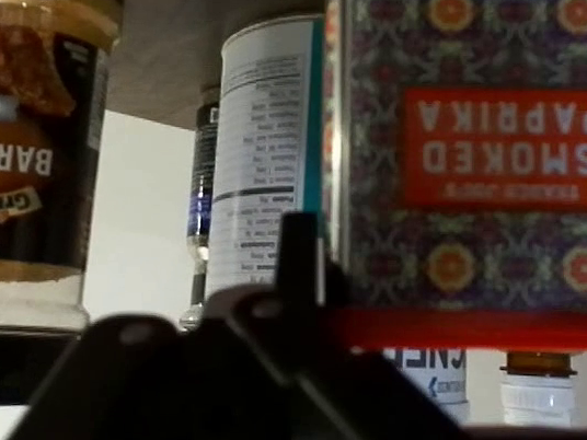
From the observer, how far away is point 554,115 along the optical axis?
0.134m

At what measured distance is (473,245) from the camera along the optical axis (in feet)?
0.438

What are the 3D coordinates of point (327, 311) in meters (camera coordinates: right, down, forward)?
(0.006, 0.015, 0.133)

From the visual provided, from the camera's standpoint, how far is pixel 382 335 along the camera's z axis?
0.131 meters

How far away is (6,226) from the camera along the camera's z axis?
0.819 feet

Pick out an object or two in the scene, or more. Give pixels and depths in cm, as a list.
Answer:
- patterned smoked paprika tin (510, 48): 13.5 cm

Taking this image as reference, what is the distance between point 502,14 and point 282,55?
155 mm

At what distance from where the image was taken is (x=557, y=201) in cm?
13.3

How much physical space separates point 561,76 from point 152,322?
7.9 cm

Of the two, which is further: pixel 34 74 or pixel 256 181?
pixel 256 181

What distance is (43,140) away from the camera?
10.08 inches

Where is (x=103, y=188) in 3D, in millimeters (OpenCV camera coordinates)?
(-237, -40, 1025)

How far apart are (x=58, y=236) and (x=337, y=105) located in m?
0.147

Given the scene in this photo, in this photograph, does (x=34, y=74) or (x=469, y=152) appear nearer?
(x=469, y=152)

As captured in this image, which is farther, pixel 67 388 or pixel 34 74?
pixel 34 74

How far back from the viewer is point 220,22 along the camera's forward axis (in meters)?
0.300

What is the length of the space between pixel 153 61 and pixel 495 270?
24.5 cm

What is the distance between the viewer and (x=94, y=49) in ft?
0.896
